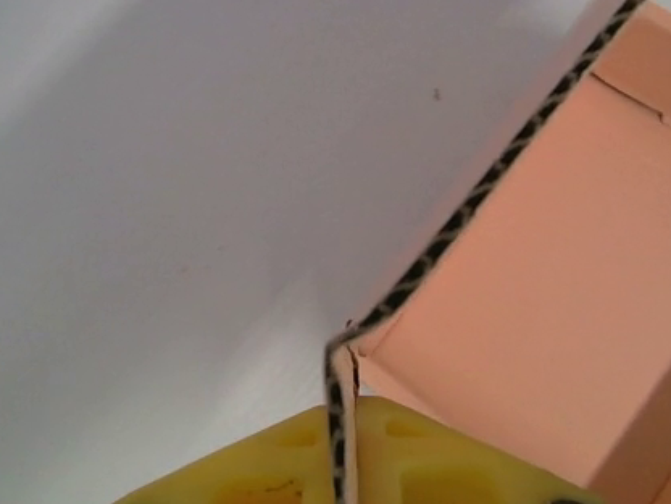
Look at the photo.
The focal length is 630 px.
### What is the depth separation between the point at (541, 501) and the point at (386, 97), the farther of the two? Round it.
17 cm.

### Now find how far the point at (258, 117) is from the point at (386, 97). Round it.
5 cm.

### What's the z-distance of the point at (304, 184) from the camera? Round it.
23 cm.

### What's the camera's distance to the point at (552, 335)? Round it.
22 cm.

